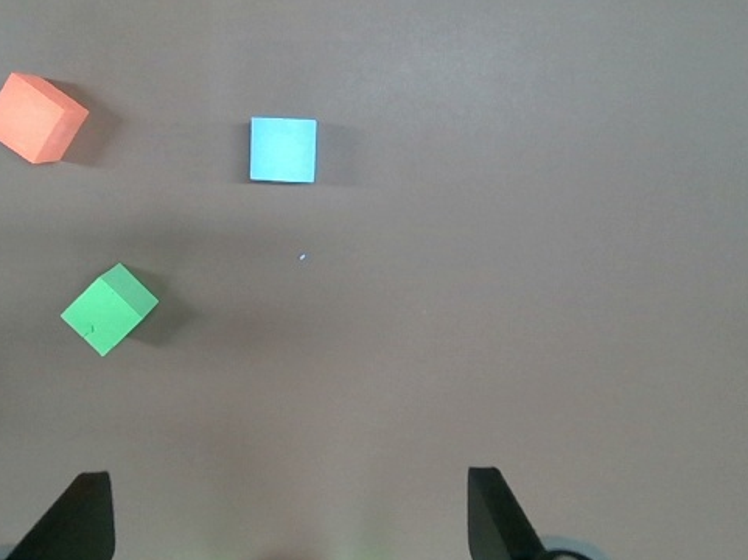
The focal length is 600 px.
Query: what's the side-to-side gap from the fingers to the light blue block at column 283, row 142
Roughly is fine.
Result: 1 in left
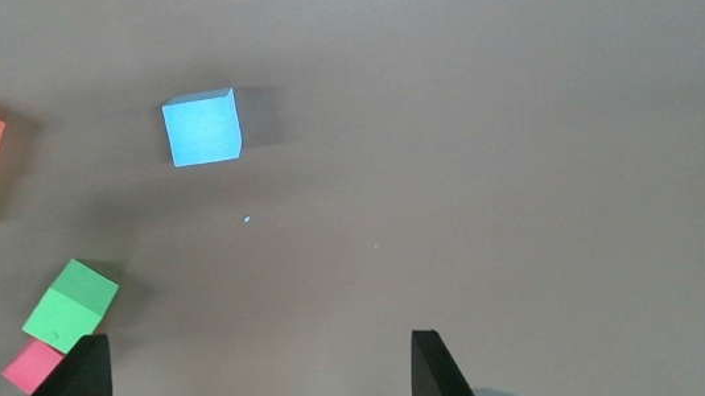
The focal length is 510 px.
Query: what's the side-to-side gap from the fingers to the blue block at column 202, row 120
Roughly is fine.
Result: 3 in left
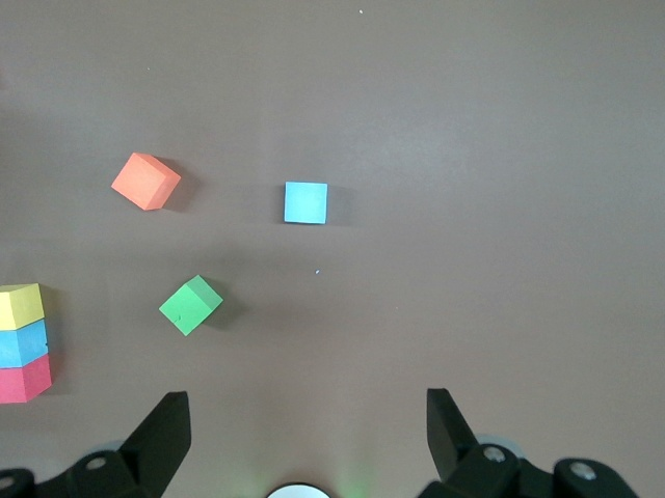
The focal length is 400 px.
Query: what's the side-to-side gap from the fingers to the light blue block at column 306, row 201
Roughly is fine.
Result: 1 in left
